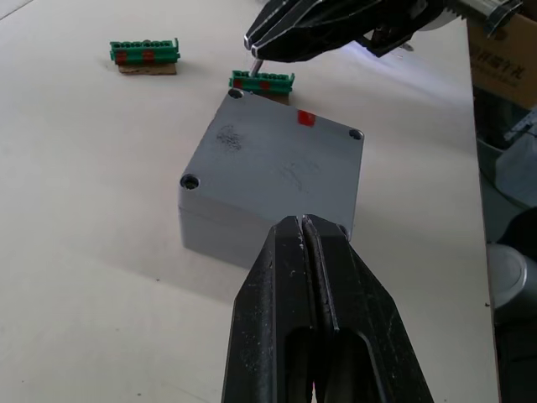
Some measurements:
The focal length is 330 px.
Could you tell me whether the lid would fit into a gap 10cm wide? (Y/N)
Y.
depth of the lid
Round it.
16cm.
